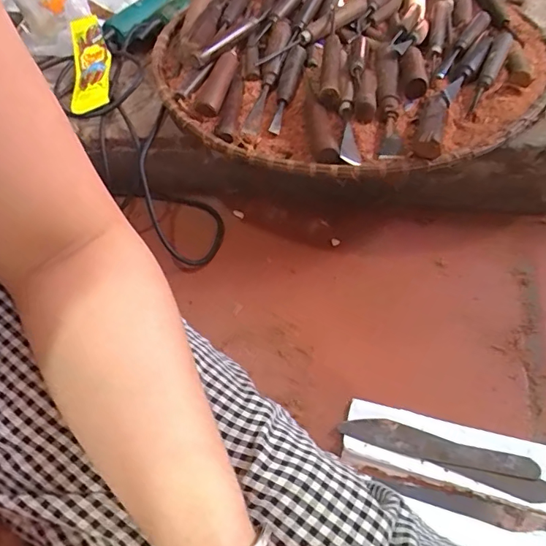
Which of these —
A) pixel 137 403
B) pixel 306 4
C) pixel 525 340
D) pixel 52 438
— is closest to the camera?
pixel 137 403

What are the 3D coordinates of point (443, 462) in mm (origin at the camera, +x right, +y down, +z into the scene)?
(153, 169, 408)

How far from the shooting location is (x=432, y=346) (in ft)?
1.577

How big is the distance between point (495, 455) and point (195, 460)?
1.018ft

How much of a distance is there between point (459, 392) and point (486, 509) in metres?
0.103

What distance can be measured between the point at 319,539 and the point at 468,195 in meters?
0.448

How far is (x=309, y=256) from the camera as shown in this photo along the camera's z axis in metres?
0.560

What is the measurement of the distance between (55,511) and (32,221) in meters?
0.149

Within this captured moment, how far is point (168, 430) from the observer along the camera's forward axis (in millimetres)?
227

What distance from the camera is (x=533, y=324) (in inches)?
18.88

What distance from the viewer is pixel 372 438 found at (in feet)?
1.396

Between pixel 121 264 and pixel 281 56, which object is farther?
pixel 281 56

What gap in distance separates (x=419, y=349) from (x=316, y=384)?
0.377 feet

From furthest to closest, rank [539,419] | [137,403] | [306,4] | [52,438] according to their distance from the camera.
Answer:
[306,4] > [539,419] > [52,438] > [137,403]

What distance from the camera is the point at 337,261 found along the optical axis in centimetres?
55.1

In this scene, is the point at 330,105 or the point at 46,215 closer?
the point at 46,215

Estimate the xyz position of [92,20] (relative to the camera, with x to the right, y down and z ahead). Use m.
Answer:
(-0.266, -0.374, 0.675)

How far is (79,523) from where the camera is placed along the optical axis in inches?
9.30

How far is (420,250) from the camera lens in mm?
551

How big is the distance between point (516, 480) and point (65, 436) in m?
0.365

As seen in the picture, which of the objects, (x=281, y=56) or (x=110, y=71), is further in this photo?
(x=110, y=71)

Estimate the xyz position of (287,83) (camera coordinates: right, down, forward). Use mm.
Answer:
(18, -235, 563)

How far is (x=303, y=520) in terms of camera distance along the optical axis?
23.9 cm
